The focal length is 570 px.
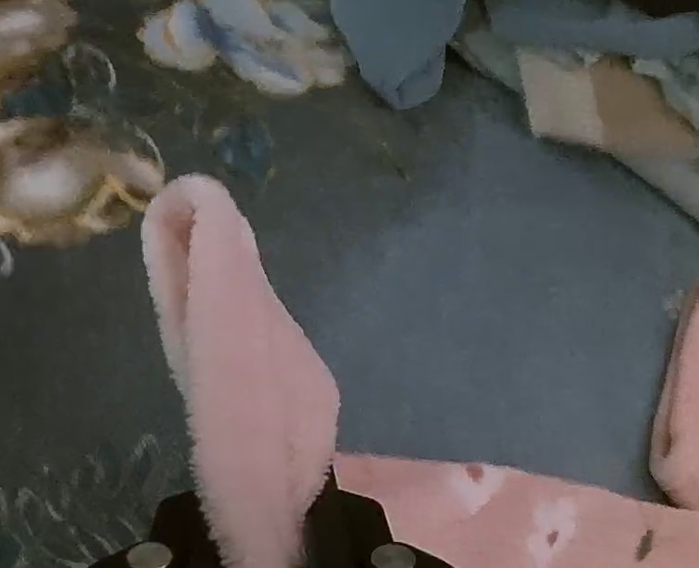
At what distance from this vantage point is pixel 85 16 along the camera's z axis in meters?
0.337

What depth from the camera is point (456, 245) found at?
323mm

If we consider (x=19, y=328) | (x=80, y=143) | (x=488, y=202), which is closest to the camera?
(x=19, y=328)

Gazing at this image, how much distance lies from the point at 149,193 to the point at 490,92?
261 mm

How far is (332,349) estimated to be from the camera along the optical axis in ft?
0.893

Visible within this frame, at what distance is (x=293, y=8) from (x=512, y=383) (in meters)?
0.304

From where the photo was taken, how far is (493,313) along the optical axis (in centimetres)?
30.8

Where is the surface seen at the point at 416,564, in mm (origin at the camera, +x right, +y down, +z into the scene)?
(12, 43, 80)

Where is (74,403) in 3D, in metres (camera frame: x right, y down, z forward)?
(-0.118, 0.053, 0.224)

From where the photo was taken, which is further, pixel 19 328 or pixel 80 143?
pixel 80 143

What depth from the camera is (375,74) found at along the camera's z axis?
359 mm

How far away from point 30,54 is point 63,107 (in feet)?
0.199

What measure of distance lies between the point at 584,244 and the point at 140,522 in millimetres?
306

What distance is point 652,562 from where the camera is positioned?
253 millimetres

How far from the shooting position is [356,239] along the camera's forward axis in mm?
307

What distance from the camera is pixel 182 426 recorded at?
0.235 m

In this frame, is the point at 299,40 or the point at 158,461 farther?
the point at 299,40

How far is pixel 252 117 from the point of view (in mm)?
330

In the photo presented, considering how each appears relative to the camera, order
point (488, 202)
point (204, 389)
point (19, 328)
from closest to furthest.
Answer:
point (204, 389)
point (19, 328)
point (488, 202)

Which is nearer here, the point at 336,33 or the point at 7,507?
the point at 7,507

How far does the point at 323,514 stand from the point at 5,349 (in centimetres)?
20.0

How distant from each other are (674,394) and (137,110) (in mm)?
372

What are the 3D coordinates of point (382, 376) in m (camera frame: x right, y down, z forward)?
(0.016, 0.044, 0.272)
